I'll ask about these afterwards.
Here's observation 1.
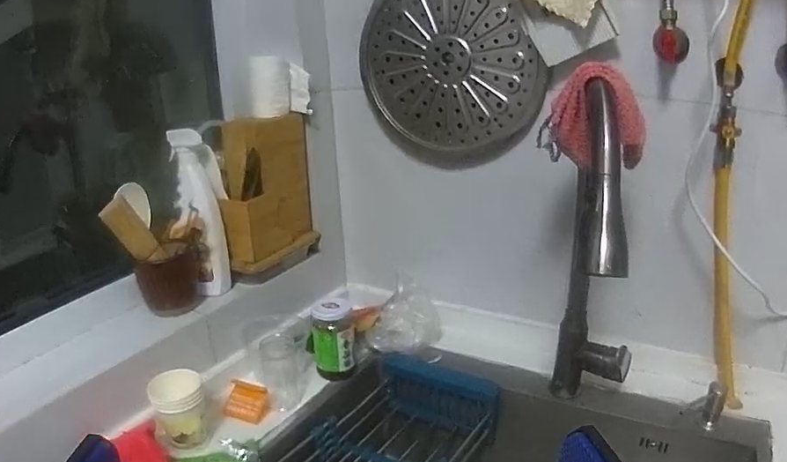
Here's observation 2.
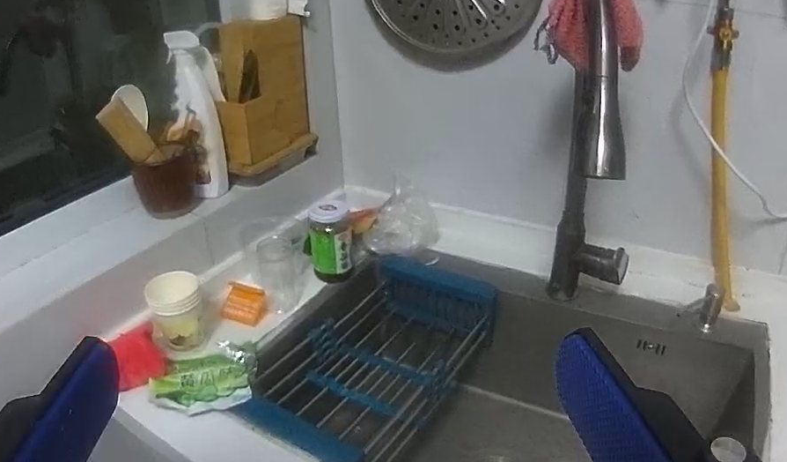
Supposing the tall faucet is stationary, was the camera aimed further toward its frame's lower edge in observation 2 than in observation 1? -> yes
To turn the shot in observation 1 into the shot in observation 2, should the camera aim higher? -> no
